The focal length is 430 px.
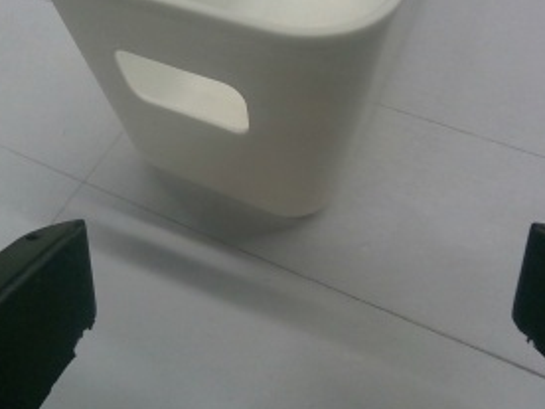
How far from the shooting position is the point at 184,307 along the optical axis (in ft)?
0.520

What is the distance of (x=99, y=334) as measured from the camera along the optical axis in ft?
0.503

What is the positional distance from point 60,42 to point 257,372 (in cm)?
19.8

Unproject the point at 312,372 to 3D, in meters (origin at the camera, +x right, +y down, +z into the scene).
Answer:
(0.014, 0.058, 0.147)

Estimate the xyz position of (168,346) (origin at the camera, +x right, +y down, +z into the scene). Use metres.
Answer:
(-0.037, 0.051, 0.152)

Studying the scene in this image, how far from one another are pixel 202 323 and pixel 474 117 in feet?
0.499

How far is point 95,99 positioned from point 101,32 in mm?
104

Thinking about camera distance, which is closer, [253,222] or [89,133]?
[253,222]

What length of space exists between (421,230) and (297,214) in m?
0.051

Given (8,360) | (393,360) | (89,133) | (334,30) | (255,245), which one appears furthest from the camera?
(89,133)

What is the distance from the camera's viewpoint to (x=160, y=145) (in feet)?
0.520

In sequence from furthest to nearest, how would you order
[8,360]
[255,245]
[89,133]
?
[89,133], [255,245], [8,360]

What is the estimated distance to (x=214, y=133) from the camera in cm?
13.2

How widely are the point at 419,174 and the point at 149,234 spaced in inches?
4.58

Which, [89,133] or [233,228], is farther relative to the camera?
[89,133]

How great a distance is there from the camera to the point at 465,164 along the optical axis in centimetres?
18.8

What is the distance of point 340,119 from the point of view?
0.376ft

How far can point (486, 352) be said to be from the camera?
0.151 m

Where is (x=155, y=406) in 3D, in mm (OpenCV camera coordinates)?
(-40, 68, 142)

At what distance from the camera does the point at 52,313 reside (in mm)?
74

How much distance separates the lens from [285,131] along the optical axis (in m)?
0.116
